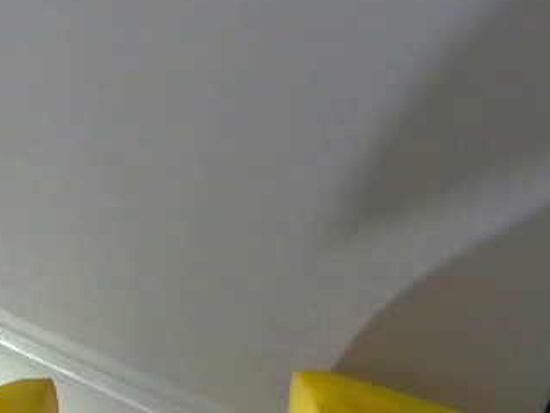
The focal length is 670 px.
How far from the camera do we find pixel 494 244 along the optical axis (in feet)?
0.282

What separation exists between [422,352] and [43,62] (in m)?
0.067

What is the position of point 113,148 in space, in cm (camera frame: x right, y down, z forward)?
(-2.4, -0.9, 9.7)

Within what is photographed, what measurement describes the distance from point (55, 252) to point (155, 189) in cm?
2.2

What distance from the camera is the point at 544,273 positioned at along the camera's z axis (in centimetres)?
8.6

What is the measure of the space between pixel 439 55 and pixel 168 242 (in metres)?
0.045

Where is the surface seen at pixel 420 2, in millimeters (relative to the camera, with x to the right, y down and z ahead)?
(17, -24, 82)

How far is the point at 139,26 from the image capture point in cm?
9.1

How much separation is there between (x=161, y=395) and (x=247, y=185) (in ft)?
0.126

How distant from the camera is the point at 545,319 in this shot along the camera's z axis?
8.7cm

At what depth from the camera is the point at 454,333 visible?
89 mm

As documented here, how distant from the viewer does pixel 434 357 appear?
91mm

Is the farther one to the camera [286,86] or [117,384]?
[117,384]

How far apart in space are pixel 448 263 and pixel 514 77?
0.077ft

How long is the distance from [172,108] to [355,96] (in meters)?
0.025

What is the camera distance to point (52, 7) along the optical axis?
94 millimetres

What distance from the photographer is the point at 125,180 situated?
98 millimetres

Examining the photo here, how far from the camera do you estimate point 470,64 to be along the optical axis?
8.2cm

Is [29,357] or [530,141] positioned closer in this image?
[530,141]

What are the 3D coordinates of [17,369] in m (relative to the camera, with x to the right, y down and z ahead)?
(-0.045, 0.029, 0.114)
